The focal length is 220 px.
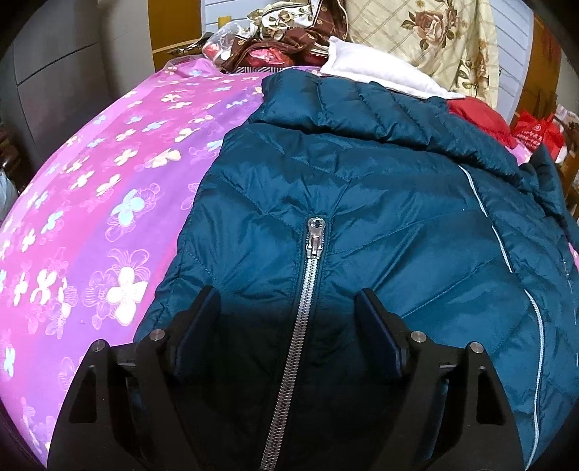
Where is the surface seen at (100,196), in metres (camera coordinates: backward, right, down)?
(-0.178, -0.202, -0.045)

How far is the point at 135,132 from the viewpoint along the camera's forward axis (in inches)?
10.75

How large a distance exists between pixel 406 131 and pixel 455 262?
16.6 centimetres

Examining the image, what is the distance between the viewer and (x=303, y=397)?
78 mm

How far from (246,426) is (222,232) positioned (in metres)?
0.101

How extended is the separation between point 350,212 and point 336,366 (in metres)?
0.089

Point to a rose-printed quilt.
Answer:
[444,40]

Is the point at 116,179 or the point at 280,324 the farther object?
the point at 116,179

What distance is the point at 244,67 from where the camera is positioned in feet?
1.961

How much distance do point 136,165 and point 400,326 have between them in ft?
0.940

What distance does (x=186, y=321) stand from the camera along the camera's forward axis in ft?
0.255

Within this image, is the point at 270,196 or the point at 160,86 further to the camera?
the point at 160,86

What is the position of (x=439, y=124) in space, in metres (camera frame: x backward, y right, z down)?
(-0.222, 0.207, -0.153)

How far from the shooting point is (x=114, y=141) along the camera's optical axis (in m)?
0.260

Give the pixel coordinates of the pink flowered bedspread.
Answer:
[90, 217]

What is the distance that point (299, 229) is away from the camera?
129mm

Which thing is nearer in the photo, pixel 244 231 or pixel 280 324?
pixel 280 324

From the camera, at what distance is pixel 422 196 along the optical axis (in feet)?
0.462

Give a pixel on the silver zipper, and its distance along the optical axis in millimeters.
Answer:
(308, 289), 108 millimeters

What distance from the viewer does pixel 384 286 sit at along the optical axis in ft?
0.338

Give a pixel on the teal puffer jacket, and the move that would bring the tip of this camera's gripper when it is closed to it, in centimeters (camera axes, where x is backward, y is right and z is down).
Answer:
(361, 203), offset (-0.7, 4.9, -5.7)

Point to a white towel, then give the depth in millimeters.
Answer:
(376, 72), 444 millimeters
